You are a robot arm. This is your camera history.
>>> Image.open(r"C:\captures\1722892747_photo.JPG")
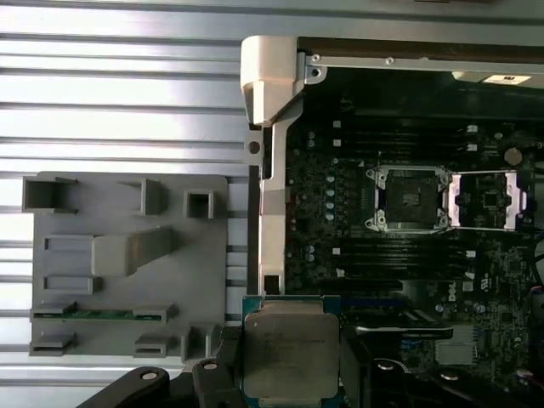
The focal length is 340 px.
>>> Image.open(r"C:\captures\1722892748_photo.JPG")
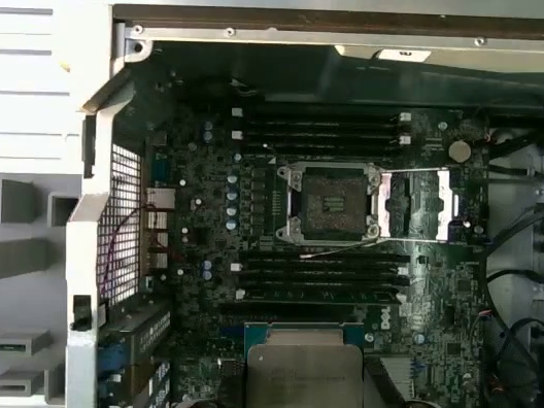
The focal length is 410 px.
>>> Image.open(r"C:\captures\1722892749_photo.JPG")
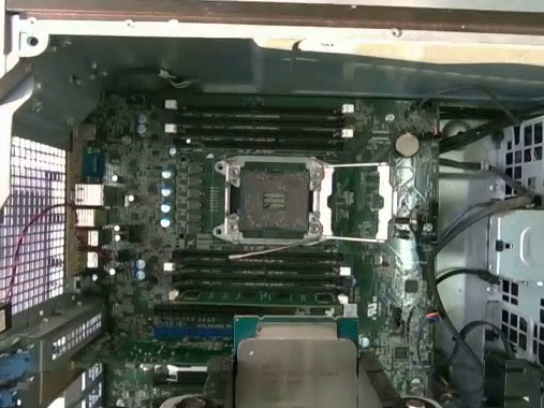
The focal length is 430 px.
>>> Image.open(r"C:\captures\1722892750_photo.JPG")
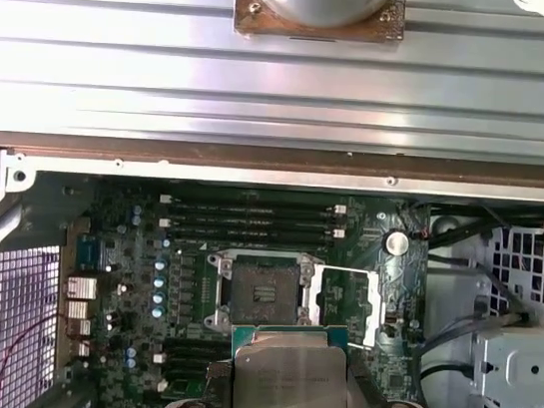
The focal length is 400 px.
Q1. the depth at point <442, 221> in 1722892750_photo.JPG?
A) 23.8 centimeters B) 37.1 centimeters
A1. B)

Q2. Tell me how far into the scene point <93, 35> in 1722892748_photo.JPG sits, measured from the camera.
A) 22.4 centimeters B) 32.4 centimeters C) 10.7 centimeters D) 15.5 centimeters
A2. A)

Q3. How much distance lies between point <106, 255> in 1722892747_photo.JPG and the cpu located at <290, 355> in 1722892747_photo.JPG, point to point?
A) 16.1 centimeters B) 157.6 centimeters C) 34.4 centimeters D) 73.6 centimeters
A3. A)

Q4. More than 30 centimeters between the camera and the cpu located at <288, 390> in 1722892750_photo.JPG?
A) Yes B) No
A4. B)

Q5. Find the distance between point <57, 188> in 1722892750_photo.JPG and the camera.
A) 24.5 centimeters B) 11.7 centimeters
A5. A)

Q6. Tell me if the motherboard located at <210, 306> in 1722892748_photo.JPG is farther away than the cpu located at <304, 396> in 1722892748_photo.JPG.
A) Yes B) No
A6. A)

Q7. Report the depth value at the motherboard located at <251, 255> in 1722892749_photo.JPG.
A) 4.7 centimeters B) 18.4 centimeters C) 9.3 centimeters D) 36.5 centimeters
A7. D)

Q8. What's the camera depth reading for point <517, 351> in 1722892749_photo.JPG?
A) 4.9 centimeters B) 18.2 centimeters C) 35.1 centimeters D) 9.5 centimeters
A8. C)

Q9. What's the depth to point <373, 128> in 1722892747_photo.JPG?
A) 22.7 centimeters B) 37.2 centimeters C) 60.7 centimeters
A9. B)

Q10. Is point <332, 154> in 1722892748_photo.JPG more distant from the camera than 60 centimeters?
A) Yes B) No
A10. B)

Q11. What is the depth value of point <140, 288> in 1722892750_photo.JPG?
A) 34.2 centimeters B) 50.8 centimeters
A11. A)

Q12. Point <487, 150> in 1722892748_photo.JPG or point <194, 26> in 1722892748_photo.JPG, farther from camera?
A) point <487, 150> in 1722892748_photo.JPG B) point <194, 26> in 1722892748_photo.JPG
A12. A)

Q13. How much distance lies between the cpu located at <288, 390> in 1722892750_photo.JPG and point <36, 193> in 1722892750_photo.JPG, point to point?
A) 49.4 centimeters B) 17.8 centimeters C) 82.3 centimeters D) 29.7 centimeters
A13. B)

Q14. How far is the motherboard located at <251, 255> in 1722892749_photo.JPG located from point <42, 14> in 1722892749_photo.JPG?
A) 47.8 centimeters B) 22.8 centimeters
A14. B)

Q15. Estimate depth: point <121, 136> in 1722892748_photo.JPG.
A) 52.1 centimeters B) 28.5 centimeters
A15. B)

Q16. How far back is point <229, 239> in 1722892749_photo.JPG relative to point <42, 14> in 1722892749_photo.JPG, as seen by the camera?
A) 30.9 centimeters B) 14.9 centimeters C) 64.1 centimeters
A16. B)

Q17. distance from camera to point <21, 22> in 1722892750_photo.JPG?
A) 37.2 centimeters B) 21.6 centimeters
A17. A)

